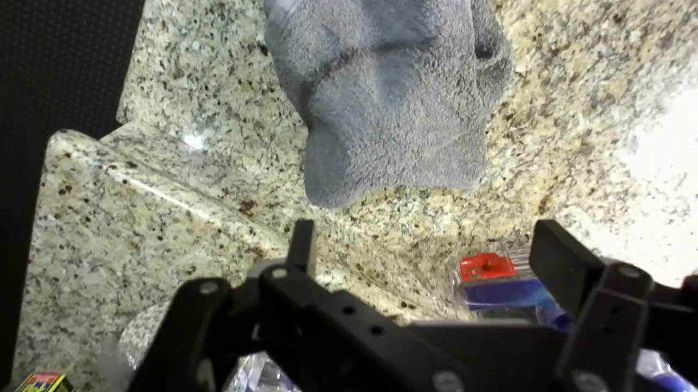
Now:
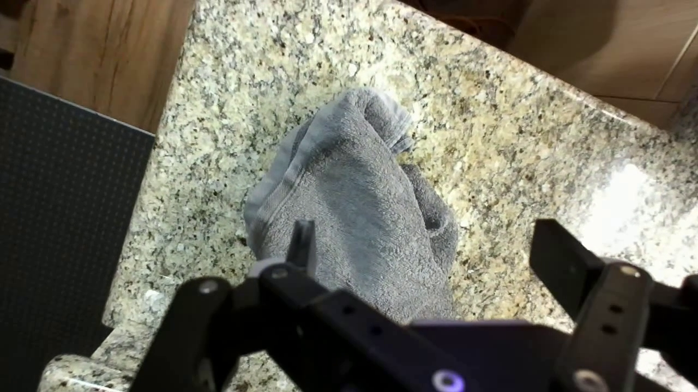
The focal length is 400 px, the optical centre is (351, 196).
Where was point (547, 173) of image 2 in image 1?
[643, 16]
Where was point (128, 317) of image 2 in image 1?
[141, 117]
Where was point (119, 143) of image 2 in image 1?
out of view
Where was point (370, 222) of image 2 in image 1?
[409, 27]
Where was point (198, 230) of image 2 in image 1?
[216, 28]
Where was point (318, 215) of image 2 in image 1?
[349, 13]
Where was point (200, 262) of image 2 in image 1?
[216, 68]
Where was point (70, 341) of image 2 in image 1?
hidden
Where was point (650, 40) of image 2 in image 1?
out of view
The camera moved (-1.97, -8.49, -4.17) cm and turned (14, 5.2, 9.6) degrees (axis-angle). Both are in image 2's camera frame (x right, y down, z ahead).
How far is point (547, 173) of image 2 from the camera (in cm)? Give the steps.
In image 1: (643, 16)
Lens distortion: small
Without the rotation = (643, 16) rotated by (-14, -5.2, -9.6) degrees = (549, 94)
Shift in y = 94 - 173 = -79 px
Pixels from centre = 94 - 196 = -102 px
Depth = (focal length * move down - pixels from centre * move ahead) / shift = (400 * (-8.49) - (-102) * (-4.17)) / (-79) = (-3396 - 425.34) / (-79) = -3821.34 / (-79) = 48.4 cm
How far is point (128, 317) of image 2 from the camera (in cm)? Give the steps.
In image 1: (141, 117)
Lens distortion: small
Without the rotation = (141, 117) rotated by (-14, -5.2, -9.6) degrees = (92, 255)
Shift in y = 255 - 317 = -62 px
Pixels from centre = 255 - 196 = 59 px
Depth = (focal length * move down - pixels from centre * move ahead) / shift = (400 * (-8.49) - 59 * (-4.17)) / (-62) = (-3396 - (-246.03)) / (-62) = -3149.97 / (-62) = 50.8 cm
